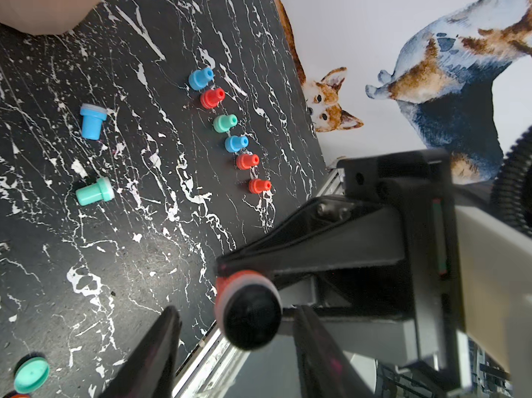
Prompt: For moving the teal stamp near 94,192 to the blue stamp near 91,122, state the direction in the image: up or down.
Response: up

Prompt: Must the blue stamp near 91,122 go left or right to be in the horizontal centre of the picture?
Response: right

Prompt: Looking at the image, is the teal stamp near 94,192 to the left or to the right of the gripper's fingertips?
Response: left

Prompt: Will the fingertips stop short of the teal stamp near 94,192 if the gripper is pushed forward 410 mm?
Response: No

